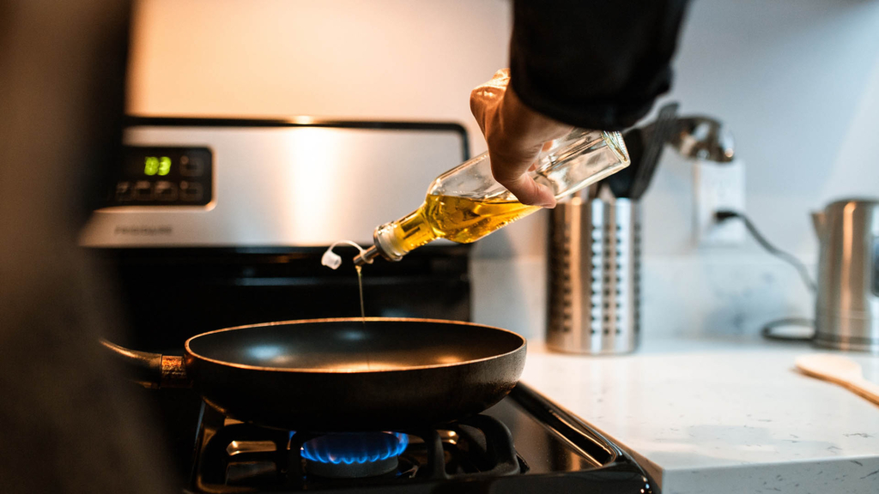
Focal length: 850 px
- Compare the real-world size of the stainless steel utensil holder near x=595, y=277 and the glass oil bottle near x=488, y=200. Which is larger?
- the glass oil bottle
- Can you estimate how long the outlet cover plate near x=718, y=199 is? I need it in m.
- ~0.120 meters
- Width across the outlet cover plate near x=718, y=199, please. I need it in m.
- ~0.069 meters
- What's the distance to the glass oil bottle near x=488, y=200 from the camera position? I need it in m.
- ~0.725 meters
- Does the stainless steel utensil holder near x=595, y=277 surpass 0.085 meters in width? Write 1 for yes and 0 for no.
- 1
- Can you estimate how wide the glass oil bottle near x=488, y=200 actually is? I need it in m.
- ~0.062 meters
